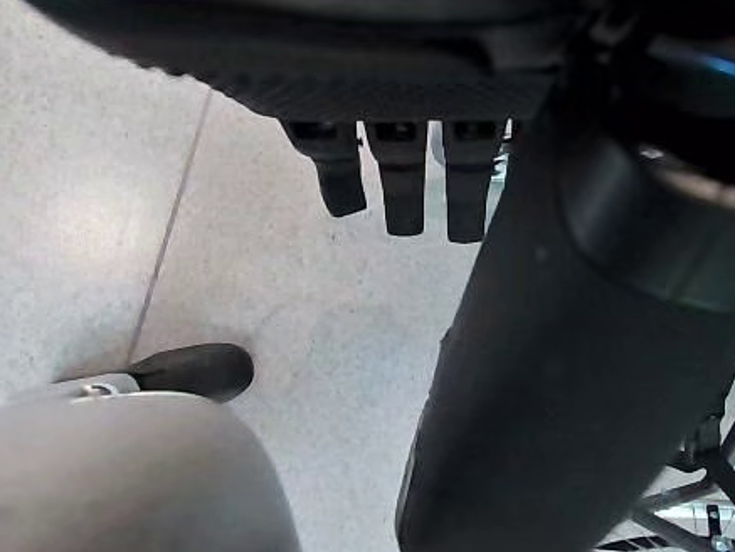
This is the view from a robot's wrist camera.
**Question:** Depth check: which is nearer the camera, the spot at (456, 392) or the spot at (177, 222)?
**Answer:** The spot at (456, 392).

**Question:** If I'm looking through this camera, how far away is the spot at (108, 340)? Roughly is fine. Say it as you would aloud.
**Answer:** Five hundred ninety-one millimetres.

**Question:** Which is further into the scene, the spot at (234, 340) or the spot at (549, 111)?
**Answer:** The spot at (234, 340).

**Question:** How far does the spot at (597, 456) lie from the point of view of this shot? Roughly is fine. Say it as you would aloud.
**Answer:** Sixty-two millimetres.

